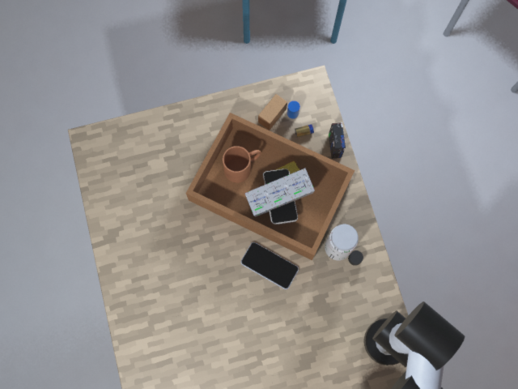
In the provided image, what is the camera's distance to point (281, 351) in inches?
65.10

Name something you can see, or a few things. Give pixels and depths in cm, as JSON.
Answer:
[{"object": "box", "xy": [272, 112], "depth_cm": 177.9}]

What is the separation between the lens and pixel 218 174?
1.781 metres

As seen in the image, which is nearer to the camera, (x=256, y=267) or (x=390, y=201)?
(x=256, y=267)

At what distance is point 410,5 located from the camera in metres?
2.818

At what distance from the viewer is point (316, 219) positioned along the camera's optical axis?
1.748m

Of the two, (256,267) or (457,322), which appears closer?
(256,267)

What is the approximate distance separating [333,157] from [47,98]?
1.457 meters

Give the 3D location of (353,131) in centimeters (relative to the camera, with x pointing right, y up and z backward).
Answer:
(39.6, 26.3, -265.2)

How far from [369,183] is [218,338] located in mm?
1165

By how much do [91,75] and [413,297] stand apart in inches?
64.02

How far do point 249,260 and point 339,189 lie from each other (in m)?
0.323

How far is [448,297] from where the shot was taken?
97.12 inches

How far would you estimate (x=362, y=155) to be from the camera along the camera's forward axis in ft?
8.610

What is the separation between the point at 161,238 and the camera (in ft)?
5.684

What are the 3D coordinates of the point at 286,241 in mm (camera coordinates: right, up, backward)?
(71, -124, -1658)

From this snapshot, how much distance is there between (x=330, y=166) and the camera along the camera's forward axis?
1.730m

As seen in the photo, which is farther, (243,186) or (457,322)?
(457,322)
